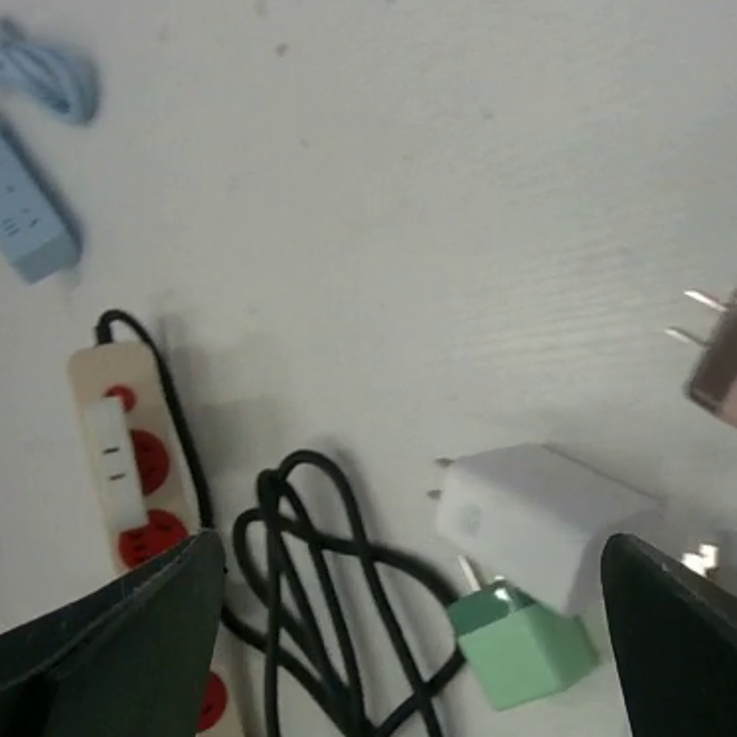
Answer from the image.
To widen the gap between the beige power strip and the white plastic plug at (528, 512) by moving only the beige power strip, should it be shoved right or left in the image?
Left
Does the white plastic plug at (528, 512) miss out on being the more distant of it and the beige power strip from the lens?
Yes
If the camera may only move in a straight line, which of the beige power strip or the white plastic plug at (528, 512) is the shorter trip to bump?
The white plastic plug
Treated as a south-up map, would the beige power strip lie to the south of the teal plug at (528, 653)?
Yes
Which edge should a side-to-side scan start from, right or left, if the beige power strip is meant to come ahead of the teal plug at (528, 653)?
Left
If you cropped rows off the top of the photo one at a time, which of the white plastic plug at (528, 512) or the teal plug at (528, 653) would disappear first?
The white plastic plug
